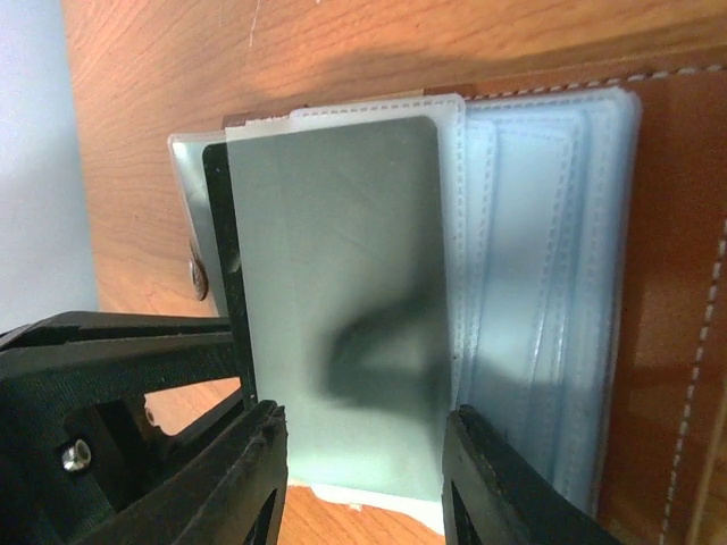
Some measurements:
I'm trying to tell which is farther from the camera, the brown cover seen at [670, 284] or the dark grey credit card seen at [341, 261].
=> the dark grey credit card
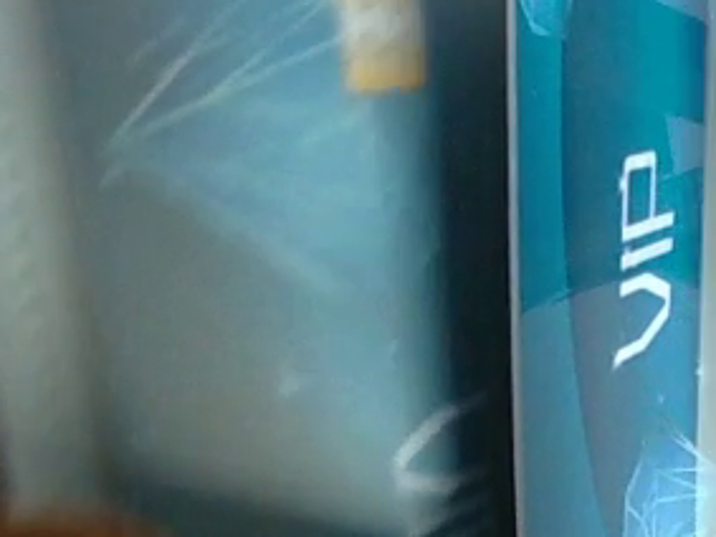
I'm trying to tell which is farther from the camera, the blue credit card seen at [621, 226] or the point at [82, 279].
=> the blue credit card seen at [621, 226]
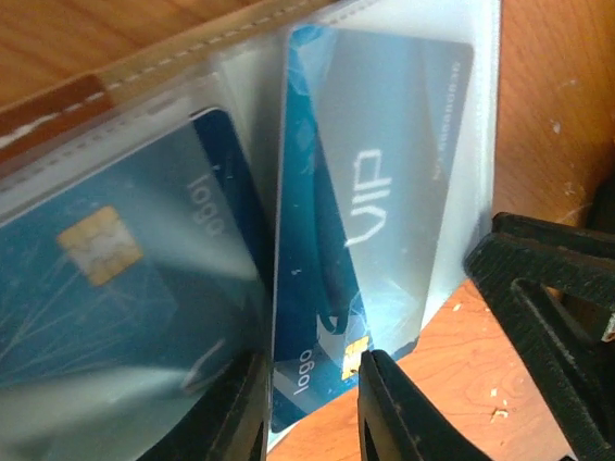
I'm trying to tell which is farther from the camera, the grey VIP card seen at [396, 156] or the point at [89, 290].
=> the grey VIP card seen at [396, 156]
